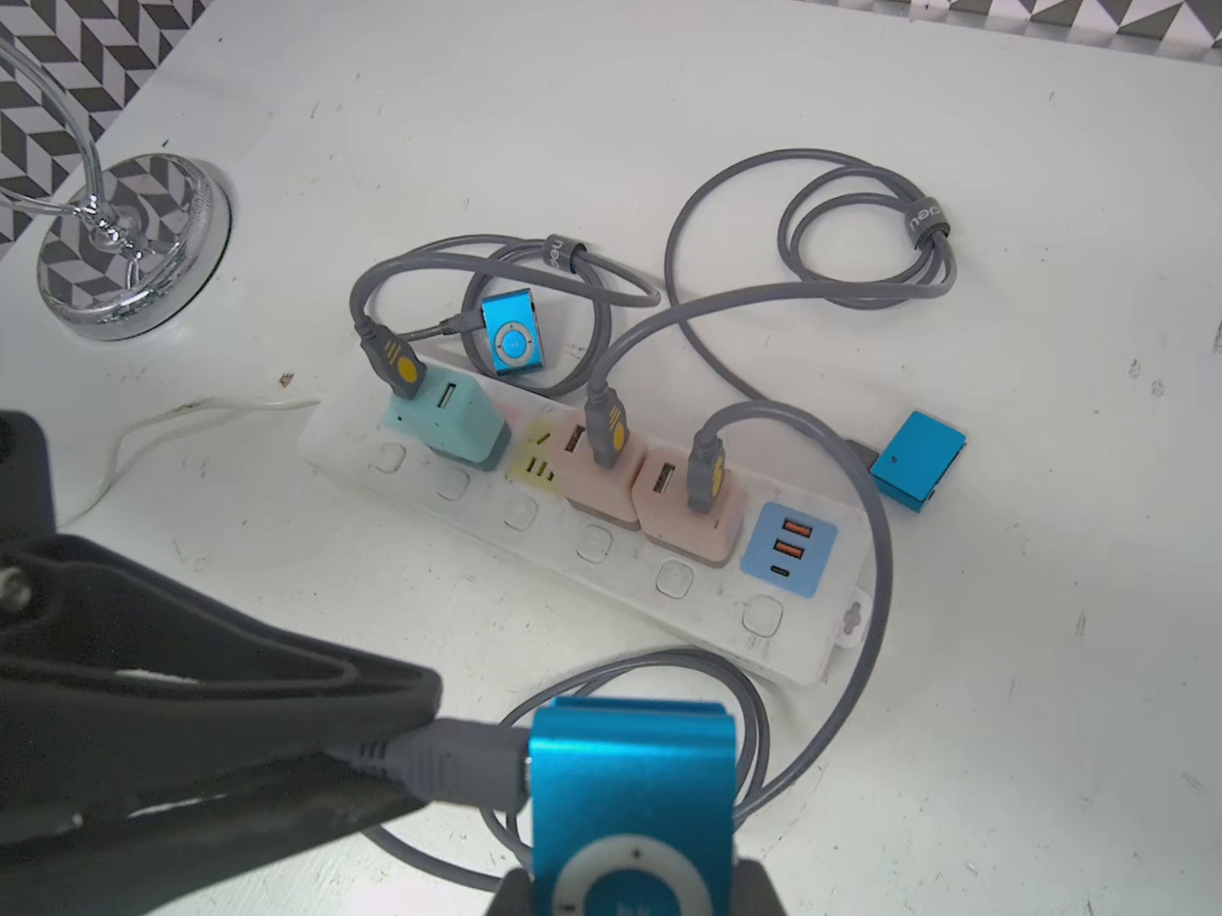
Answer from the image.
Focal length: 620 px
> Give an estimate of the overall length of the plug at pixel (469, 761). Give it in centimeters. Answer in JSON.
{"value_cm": 3.2}
